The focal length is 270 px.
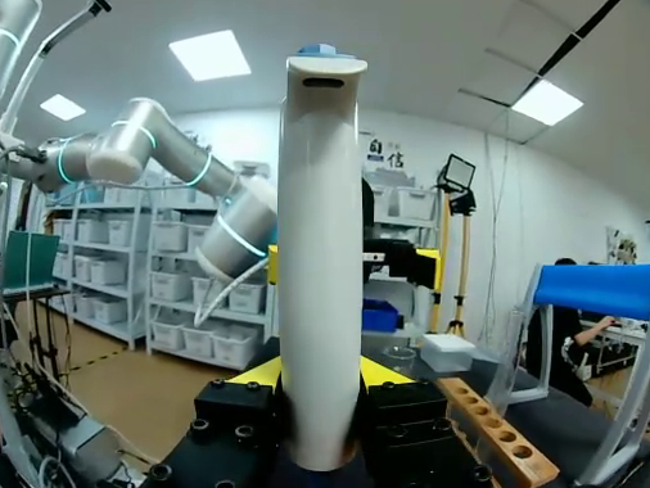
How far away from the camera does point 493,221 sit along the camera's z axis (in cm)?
242.9

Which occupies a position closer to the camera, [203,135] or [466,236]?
[466,236]

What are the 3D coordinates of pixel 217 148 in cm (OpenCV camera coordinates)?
(-114.0, -104.0, 262.6)

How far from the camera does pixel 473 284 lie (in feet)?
7.800

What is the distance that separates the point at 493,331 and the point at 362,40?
2940mm

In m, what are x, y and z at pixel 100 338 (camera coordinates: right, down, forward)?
(-2.288, 0.914, 1.929)

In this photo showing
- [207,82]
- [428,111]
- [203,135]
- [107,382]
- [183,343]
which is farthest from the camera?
[203,135]

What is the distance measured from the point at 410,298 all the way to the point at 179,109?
10.840 ft

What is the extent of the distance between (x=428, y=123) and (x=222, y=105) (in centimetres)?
224.8

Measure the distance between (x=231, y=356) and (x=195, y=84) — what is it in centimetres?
256.9

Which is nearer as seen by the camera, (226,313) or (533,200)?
(226,313)

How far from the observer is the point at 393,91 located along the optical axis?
87.66 inches

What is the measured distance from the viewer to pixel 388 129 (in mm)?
2558

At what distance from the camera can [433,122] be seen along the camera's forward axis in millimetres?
2552

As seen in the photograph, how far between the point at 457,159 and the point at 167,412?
8.280ft

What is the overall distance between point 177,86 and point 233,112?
71.9 cm

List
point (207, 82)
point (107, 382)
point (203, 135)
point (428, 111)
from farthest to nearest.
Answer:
point (203, 135), point (428, 111), point (207, 82), point (107, 382)

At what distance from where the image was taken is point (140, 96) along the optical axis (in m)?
2.223

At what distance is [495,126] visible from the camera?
2.366 meters

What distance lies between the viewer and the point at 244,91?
2380 millimetres

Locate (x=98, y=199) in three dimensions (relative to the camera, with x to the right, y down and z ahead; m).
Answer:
(-2.769, -0.601, 2.435)

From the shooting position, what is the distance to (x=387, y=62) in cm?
181.8

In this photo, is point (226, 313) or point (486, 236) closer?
point (226, 313)
